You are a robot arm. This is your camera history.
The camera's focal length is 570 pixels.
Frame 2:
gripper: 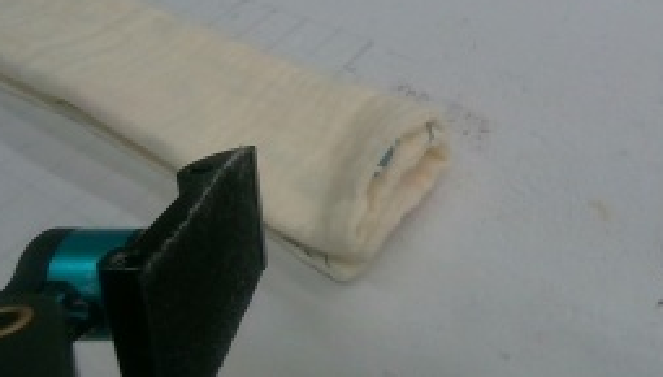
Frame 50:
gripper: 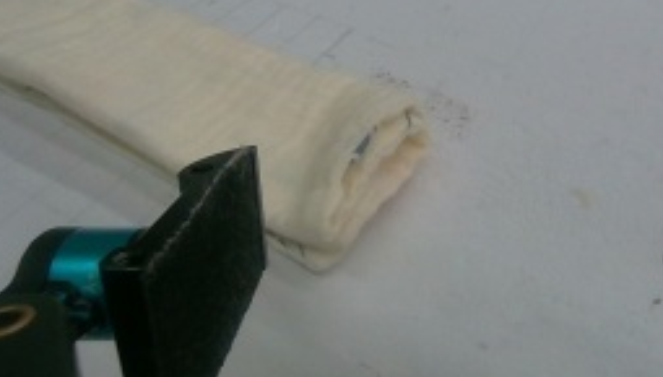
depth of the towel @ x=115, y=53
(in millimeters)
233
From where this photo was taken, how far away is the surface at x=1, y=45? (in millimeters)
237
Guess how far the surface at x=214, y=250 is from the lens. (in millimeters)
89
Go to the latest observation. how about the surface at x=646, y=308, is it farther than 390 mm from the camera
No.
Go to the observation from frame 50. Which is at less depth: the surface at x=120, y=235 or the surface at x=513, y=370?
surface at x=120, y=235
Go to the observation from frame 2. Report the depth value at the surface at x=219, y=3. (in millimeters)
301
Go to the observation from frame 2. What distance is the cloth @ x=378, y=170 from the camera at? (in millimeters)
184
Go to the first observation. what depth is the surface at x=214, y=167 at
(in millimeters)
94
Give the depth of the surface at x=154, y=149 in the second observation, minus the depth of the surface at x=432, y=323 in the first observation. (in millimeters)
30
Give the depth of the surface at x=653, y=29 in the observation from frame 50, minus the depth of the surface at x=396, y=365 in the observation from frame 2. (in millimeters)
94
